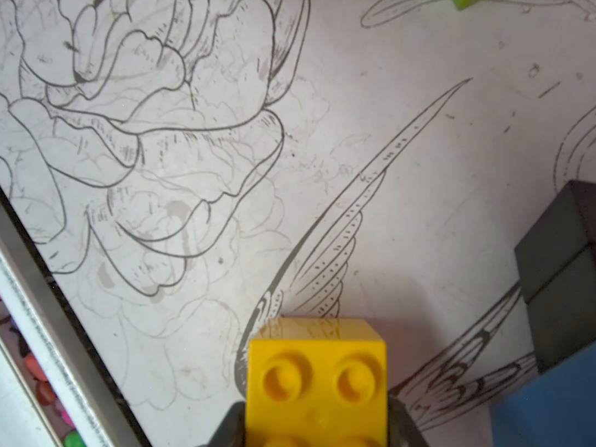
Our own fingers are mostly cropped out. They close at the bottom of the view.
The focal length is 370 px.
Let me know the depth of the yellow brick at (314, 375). 3.3 inches
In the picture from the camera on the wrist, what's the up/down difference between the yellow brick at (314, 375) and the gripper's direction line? 0.7 inches up
